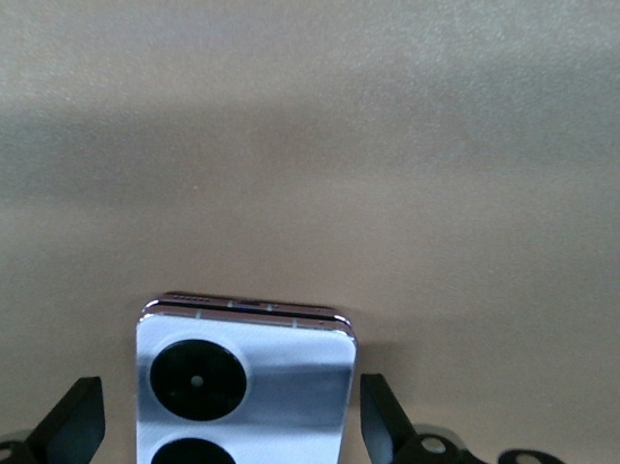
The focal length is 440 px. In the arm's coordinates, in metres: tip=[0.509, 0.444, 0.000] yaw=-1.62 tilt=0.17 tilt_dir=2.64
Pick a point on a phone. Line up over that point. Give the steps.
Phone: at (247, 399)
Going straight down, the gripper lands at: (232, 383)
Gap right in the picture ≈ 0.008 m
Gap up in the picture ≈ 0.008 m (measured in the arm's xy plane; from this camera angle, the point appears below the landing spot)
Picture right, in the arm's axes = (cos(yaw), sin(yaw)) = (cos(-1.62), sin(-1.62)) = (-0.049, -0.999)
Picture up, in the arm's axes = (-sin(yaw), cos(yaw)) = (0.999, -0.049)
Move = gap right × picture right + gap up × picture up = 0.008 × (-0.049, -0.999) + 0.008 × (0.999, -0.049) = (0.008, -0.008) m
Goal = tip + move = (0.509, 0.444) + (0.008, -0.008) = (0.517, 0.436) m
Length of the move = √(0.008² + (-0.008)²) = 0.011 m
Lined up before the move (within 0.02 m)? 0.011 < 0.02, so yes
